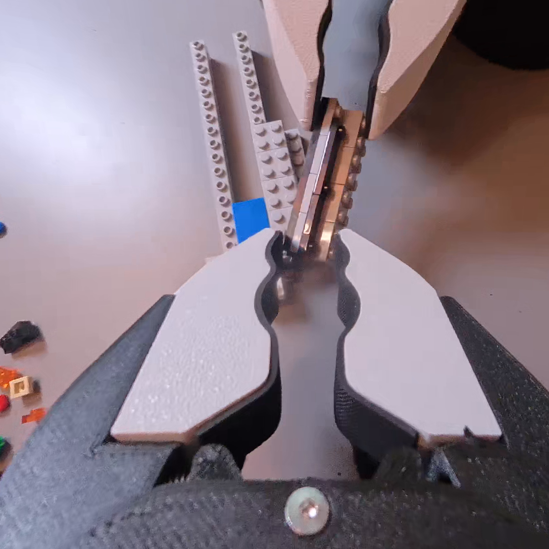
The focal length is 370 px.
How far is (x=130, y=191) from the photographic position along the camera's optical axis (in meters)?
0.20

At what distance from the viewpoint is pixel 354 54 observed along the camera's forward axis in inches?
8.11

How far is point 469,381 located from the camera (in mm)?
70

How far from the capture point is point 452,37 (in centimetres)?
20.1

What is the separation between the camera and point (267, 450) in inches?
6.47

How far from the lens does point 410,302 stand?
0.297ft

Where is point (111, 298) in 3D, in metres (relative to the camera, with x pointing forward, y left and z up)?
(0.191, 0.078, -0.011)

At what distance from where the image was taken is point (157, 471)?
6.1 centimetres

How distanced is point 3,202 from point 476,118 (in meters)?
0.26

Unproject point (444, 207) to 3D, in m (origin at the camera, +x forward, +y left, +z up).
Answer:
(0.178, -0.088, 0.035)

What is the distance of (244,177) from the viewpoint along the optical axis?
19.7cm

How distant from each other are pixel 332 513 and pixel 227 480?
0.051 ft

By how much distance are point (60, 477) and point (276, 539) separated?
0.04m

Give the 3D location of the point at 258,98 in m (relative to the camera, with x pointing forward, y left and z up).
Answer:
(0.194, 0.007, 0.095)

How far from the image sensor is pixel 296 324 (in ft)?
0.57
